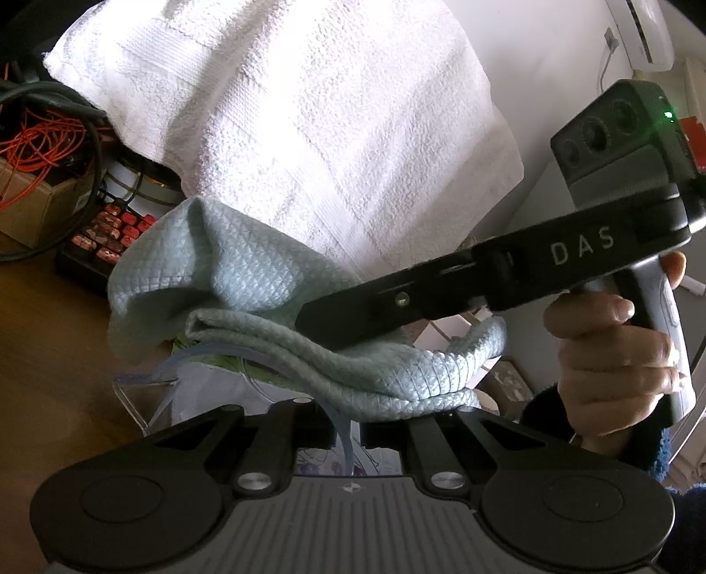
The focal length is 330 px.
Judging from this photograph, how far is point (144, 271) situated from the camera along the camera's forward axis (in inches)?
3.56

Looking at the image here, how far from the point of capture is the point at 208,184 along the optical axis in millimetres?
265

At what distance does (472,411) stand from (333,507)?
0.06 metres

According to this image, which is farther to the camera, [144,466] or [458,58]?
[458,58]

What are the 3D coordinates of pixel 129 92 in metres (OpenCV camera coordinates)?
(-0.197, -0.191, 0.193)

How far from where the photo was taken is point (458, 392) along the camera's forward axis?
92 millimetres

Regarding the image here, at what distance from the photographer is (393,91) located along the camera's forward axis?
325 millimetres

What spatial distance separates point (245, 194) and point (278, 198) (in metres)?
0.04

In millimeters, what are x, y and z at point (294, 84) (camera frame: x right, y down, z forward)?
(-56, -216, 262)

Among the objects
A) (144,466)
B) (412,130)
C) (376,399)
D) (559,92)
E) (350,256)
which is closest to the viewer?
(144,466)

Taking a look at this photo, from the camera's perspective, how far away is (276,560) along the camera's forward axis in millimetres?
38

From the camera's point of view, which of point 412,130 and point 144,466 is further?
point 412,130

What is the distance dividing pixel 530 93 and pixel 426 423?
2.474 feet

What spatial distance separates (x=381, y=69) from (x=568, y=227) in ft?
1.08

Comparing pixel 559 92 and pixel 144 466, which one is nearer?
pixel 144 466

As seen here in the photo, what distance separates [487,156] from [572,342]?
407 millimetres

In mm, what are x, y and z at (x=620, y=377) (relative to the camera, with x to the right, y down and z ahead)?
(124, 32, 111)

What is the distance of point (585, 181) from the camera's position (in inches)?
5.27

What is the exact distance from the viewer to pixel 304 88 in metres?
0.27

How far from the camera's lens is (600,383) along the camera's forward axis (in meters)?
0.12

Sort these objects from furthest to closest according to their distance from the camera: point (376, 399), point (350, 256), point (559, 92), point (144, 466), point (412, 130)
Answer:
point (559, 92), point (350, 256), point (412, 130), point (376, 399), point (144, 466)

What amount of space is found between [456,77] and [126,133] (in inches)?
15.43

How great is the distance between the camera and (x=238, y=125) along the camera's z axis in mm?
253
